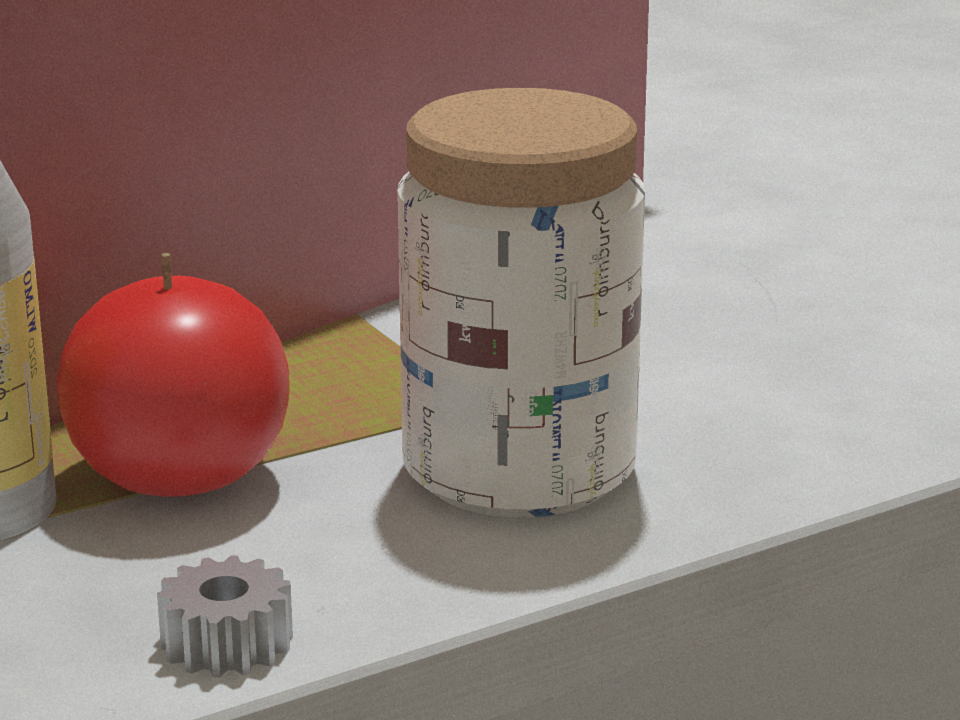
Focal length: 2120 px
Q1. So how far away from us is the jar at pixel (x=520, y=299) in this picture? I need it in meters. Just the number.
A1. 0.57

Q2. Quick one: depth of the spot at pixel (x=229, y=79)? I need it in meters. Just the number.
A2. 0.67

Q3. Work out how far the jar at pixel (x=520, y=299) is from the gear at pixel (x=225, y=615). I need it in meters. Just the number.
A3. 0.12

Q4. Which one is closer to the lens, the gear at pixel (x=225, y=615) or the spot at pixel (x=810, y=465), in this image?
A4. gear at pixel (x=225, y=615)

Q5. Does the spot at pixel (x=857, y=657) appear closer to the camera than the spot at pixel (x=38, y=207) in this picture? Reply YES or NO.
A5. NO

